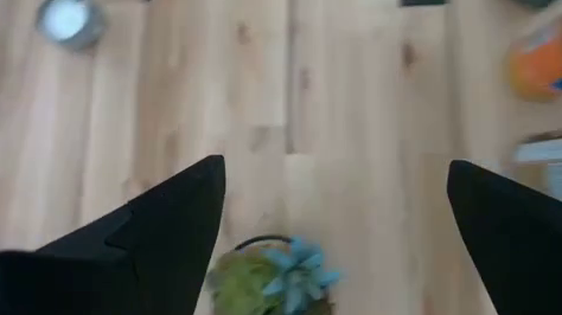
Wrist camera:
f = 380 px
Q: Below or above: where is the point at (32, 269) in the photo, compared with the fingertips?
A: below
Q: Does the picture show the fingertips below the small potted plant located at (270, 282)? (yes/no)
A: no
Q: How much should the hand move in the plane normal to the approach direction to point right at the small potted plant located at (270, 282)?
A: left 38 mm / down 191 mm
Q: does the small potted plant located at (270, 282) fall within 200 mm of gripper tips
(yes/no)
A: no
